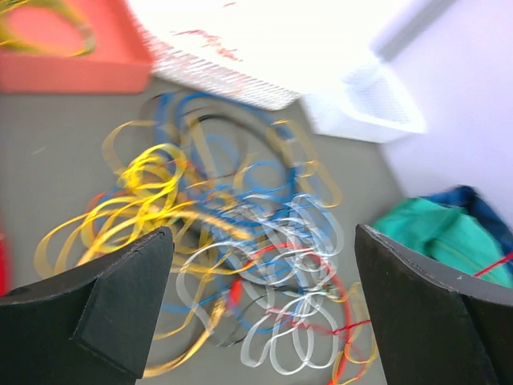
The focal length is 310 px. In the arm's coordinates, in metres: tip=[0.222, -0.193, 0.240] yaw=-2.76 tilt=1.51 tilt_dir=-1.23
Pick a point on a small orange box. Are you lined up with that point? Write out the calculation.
Small orange box: pixel (118, 66)
Spot straight below the gripper: (134, 326)
Error right in the picture ≈ -0.105 m
Error up in the picture ≈ 0.283 m
Picture right, in the arm's axes = (cos(yaw), sin(yaw)) = (cos(-2.76), sin(-2.76)) = (-0.928, -0.372)
Picture up, in the arm's axes = (-sin(yaw), cos(yaw)) = (0.372, -0.928)
Move = error right × picture right + error up × picture up = -0.105 × (-0.928, -0.372) + 0.283 × (0.372, -0.928) = (0.203, -0.224) m
Goal = tip + move = (0.222, -0.193) + (0.203, -0.224) = (0.425, -0.417) m
Length of the move = √(0.203² + (-0.224)²) = 0.302 m
Lined up (within 0.02 m)? 0.302 ≥ 0.02, so no
